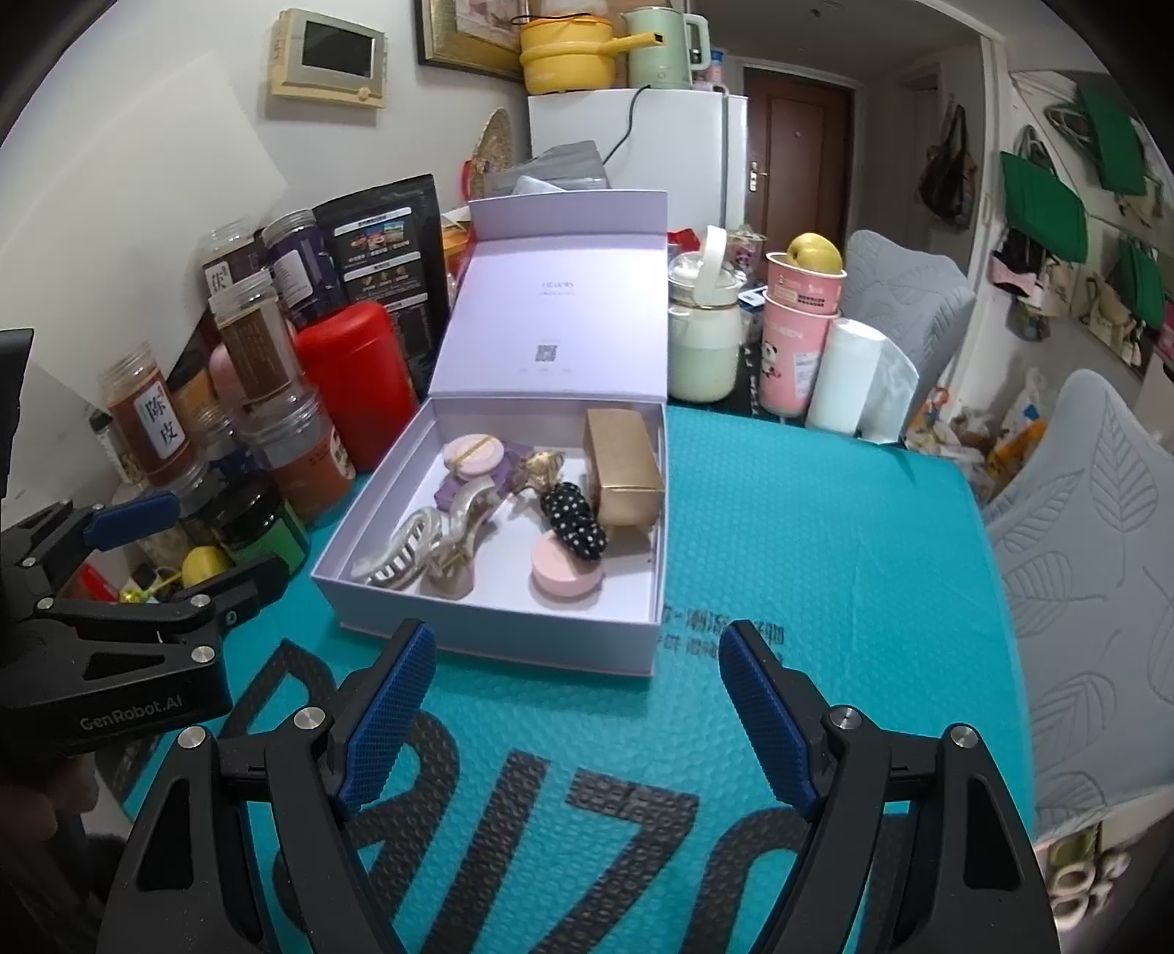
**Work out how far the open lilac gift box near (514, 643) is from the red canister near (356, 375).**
Somewhere around 273 mm.

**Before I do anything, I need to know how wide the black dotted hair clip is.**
I'd say 30 mm.

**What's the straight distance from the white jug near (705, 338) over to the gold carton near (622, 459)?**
I'd say 202 mm.

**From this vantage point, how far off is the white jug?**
It's roughly 427 mm from the lens.

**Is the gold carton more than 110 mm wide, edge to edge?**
Nope

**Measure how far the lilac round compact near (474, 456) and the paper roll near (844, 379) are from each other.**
Around 374 mm.

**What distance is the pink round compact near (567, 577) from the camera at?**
About 292 mm.

